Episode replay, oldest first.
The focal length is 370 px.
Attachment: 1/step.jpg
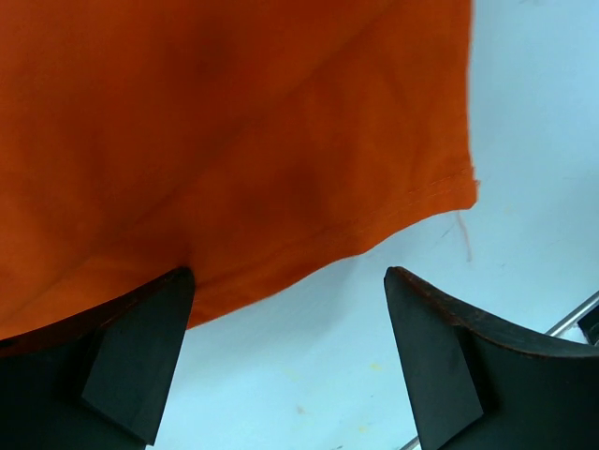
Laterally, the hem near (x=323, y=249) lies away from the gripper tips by 0.015m right.
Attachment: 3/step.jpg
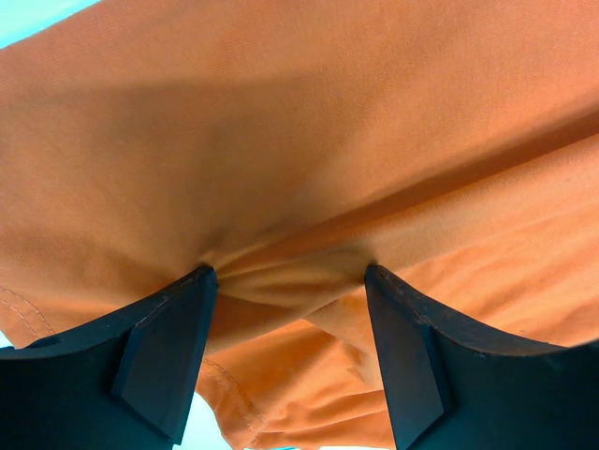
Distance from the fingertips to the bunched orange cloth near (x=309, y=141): 0.056m.
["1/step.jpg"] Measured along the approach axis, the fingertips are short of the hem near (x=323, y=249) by 0.012m.
